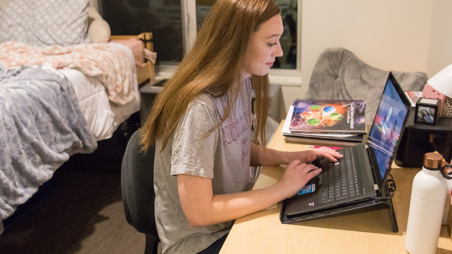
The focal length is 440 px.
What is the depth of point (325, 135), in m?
1.492
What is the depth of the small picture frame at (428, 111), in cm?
123.1
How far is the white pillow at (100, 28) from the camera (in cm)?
318.0
